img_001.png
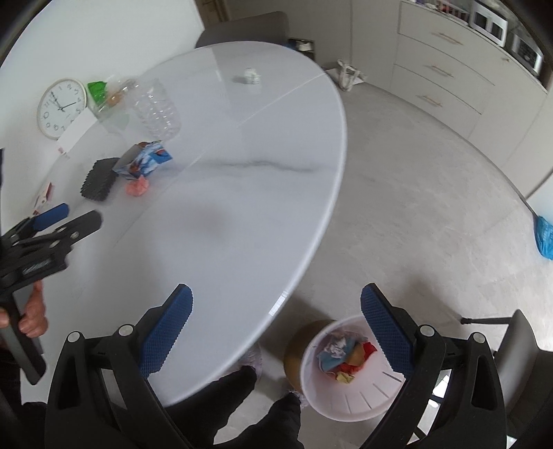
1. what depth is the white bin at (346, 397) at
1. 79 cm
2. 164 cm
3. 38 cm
3
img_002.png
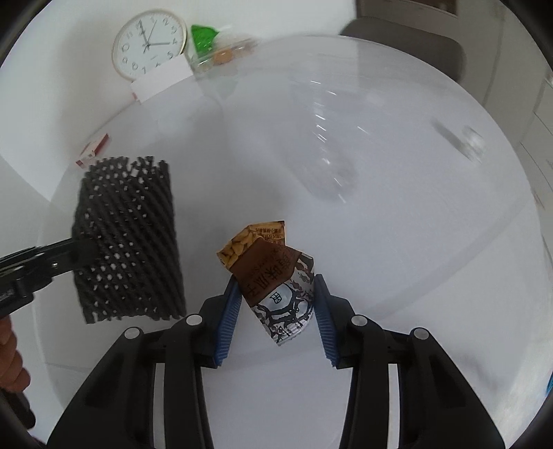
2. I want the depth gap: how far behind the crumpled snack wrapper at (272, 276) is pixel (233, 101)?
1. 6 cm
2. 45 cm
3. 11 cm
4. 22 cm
4
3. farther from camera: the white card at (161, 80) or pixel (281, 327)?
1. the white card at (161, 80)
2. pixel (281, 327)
1
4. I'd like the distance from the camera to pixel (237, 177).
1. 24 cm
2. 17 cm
1
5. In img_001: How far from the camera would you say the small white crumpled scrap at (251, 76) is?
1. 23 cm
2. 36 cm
2
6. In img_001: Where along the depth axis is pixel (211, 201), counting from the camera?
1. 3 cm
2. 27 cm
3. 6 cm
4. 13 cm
2
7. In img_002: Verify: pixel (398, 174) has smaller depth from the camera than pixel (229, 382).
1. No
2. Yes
1
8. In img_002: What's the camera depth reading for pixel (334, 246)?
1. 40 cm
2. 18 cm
2
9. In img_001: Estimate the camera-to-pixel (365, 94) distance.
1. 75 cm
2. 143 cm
2
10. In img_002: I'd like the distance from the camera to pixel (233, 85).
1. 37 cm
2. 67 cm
1
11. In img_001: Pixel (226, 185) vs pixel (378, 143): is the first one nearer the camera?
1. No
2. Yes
2
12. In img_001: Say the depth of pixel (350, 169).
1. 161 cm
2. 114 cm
2
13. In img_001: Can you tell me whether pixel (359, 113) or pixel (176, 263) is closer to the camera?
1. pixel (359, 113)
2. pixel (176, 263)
2
